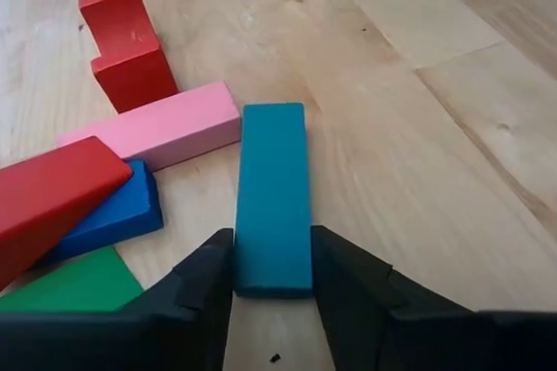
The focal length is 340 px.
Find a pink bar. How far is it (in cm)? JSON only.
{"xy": [185, 125], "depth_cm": 13.2}
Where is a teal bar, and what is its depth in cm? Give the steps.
Pixel: (272, 235)
Endpoints: (237, 200), (309, 200)
Size in the image = 309 - 237 = 72 px
True size ≈ 2.4 cm
Depth = focal length * true size / size in the image = 340 * 2.4 / 72 = 11.3 cm
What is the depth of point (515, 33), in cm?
15.5
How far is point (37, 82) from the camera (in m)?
0.181
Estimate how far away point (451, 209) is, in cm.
11.6
